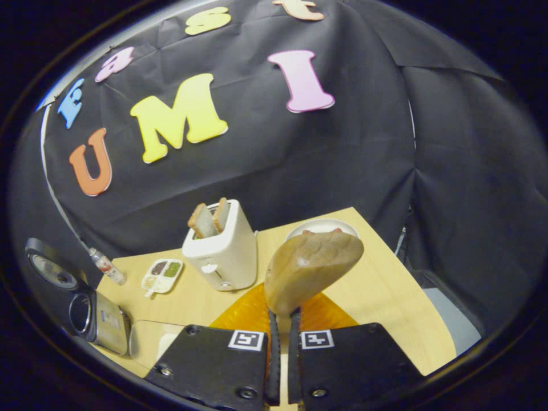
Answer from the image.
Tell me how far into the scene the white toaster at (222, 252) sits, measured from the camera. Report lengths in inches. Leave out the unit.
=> 13.6
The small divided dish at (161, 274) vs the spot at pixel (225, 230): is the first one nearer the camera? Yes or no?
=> No
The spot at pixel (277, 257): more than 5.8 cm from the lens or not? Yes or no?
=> Yes
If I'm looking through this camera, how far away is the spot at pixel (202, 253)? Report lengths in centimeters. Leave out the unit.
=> 33.9
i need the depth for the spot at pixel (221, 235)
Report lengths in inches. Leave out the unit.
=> 14.5
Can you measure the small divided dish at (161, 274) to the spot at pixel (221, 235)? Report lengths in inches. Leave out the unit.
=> 13.6
